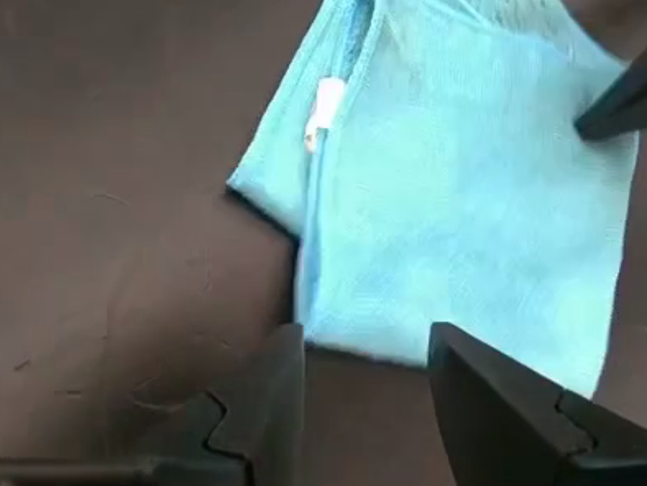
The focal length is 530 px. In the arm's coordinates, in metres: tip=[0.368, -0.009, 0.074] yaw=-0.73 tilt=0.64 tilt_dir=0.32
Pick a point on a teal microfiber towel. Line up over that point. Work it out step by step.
Teal microfiber towel: pixel (432, 178)
Where the gripper would land: (270, 356)
Offset right in the image: about 0.062 m
Offset up in the image: about 0.069 m
Image right, in the arm's axes = (cos(yaw), sin(yaw)) = (cos(-0.73), sin(-0.73)) = (0.745, -0.667)
Image up, in the arm's axes = (-sin(yaw), cos(yaw)) = (0.667, 0.745)
Move = offset right * image right + offset up * image up = 0.062 * (0.745, -0.667) + 0.069 * (0.667, 0.745) = (0.092, 0.010) m
Goal = tip + move = (0.368, -0.009) + (0.092, 0.010) = (0.460, 0.001) m
Distance to move = sqrt(0.092^2 + 0.010^2) = 0.093 m
Lined up before the move (within 0.02 m)? 0.093 >= 0.02, so no
